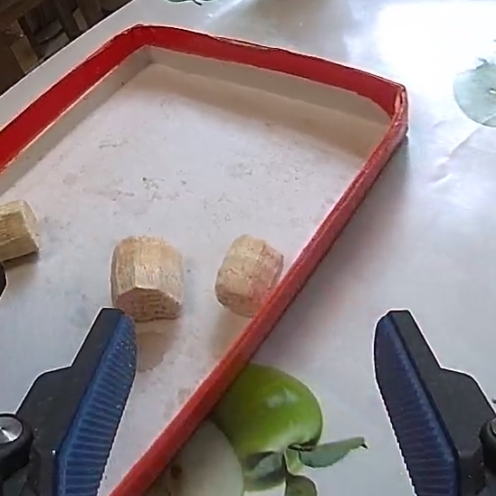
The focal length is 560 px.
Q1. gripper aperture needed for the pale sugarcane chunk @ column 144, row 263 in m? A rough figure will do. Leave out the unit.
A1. 0.03

